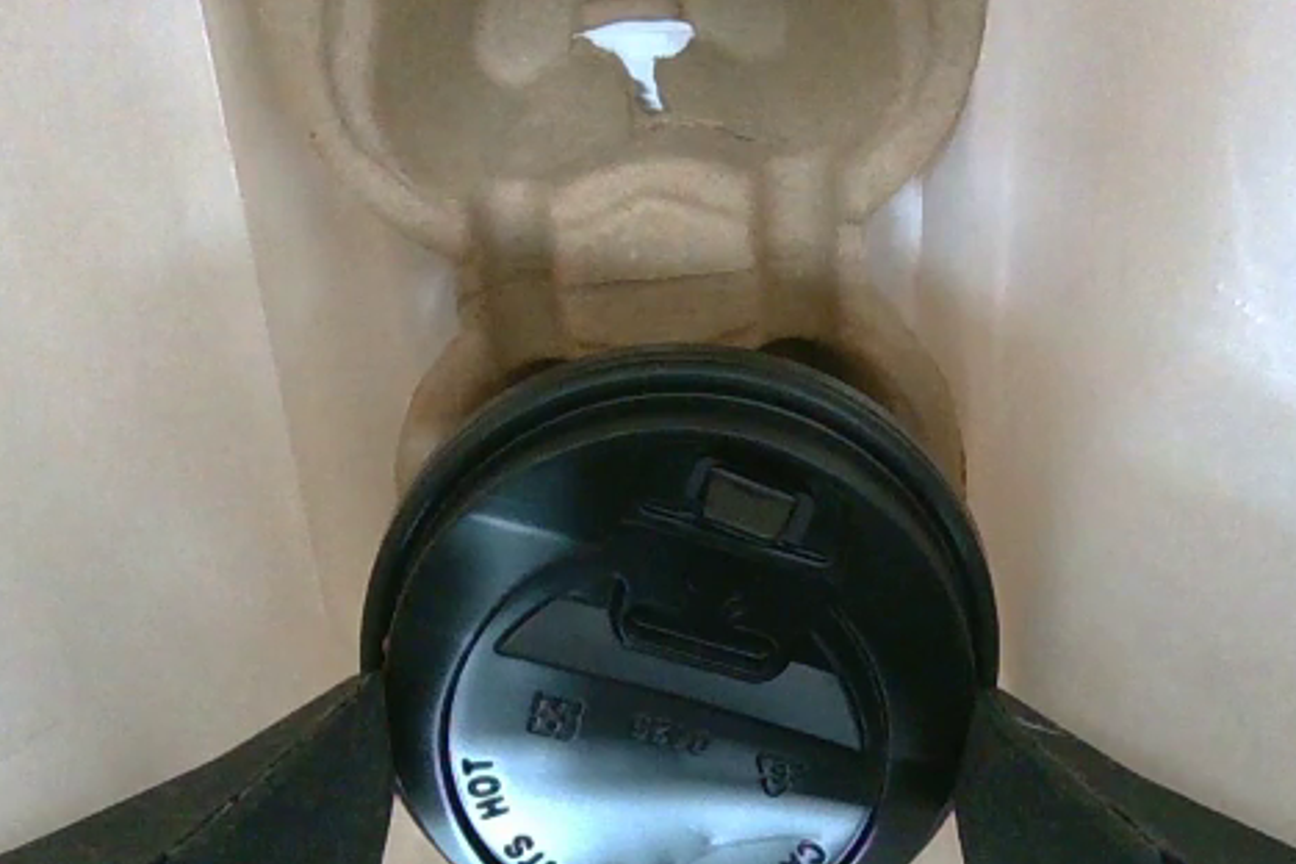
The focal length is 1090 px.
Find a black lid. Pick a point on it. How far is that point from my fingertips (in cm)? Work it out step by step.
Where the fingertips would meet: pixel (673, 707), depth ~ 14.9 cm
Black lid: pixel (679, 630), depth ~ 13.5 cm
Ahead = object depth - fingertip depth = 13.5 - 14.9 = -1.4 cm
Right of the fingertips ~ 0.1 cm
Down from the fingertips ~ -1.1 cm
Straight-line distance = sqrt(ahead**2 + right**2 + down**2) = sqrt((-1.4)**2 + 0.1**2 + (-1.1)**2) = 1.8 cm
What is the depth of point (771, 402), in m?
0.135
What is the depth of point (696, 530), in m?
0.132
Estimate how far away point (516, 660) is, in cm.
13.6
